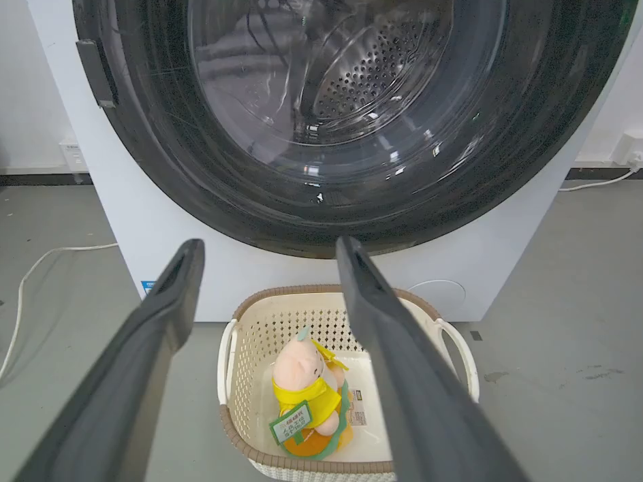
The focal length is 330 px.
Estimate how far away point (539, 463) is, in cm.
44.7
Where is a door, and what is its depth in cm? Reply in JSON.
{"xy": [323, 210], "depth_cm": 40.2}
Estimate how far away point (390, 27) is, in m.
0.35
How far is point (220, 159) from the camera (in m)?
0.39
